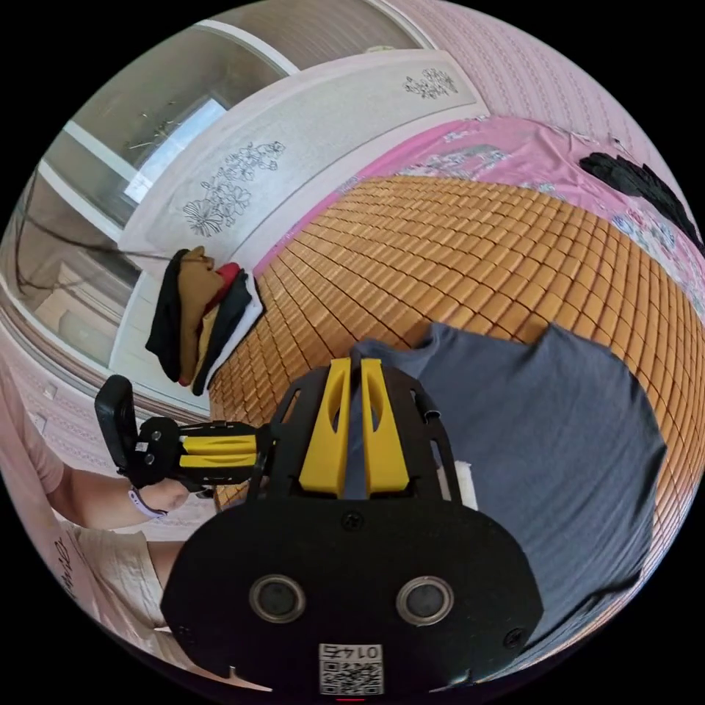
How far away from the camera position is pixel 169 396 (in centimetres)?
103.2

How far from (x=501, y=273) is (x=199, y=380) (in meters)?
0.715

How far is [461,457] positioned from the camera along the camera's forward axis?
0.159 meters

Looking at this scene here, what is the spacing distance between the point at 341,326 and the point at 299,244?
1.386 feet

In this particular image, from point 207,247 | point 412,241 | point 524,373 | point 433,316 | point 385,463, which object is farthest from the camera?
point 207,247

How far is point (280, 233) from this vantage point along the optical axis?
663mm

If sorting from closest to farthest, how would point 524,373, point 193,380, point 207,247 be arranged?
point 524,373
point 193,380
point 207,247

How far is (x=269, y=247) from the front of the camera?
26.60 inches

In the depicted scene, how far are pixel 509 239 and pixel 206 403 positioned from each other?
5.526 feet

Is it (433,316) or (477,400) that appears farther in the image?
(433,316)

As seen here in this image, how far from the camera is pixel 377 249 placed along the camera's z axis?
0.357 metres

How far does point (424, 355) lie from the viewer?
0.210 meters

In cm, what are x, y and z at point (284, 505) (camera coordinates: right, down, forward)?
(-1.9, 4.0, 4.6)

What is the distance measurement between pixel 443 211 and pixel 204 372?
69.8 cm

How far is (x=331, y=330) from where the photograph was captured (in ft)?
1.072

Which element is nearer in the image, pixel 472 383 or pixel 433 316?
pixel 472 383

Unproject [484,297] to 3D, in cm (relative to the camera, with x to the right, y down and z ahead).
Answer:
(15.9, -7.5, 21.3)

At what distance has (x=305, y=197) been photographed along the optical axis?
61.8 centimetres

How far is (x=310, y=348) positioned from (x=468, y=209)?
38.8 cm

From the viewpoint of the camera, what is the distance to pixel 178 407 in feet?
3.562

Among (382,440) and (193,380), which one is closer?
(382,440)

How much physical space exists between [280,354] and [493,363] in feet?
1.117

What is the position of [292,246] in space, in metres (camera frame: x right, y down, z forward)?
(-0.198, -0.369, 0.599)
